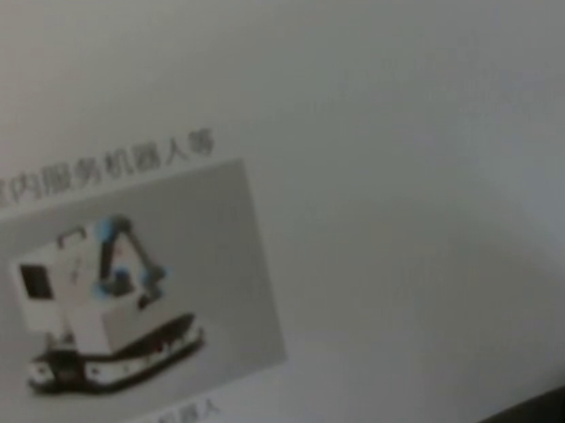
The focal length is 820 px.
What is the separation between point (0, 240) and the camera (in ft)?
0.304

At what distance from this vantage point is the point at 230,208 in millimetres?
100

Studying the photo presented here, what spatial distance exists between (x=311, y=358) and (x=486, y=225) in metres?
0.030

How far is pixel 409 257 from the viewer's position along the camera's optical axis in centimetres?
10.8

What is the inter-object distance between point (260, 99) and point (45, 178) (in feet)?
0.088

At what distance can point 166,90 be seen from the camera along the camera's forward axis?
97 millimetres

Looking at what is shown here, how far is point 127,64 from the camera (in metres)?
0.096

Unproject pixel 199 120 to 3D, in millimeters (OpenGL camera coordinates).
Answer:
(-10, 11, -98)

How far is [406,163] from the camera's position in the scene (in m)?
0.107

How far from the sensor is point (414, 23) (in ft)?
0.350

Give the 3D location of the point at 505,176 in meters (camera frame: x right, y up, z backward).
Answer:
(0.031, 0.005, -0.112)

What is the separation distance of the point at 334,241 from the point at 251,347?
1.7 centimetres

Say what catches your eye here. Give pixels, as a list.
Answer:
- small robot vehicle (106, 309)

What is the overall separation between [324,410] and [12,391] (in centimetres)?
3.8

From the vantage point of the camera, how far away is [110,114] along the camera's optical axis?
9.5 cm
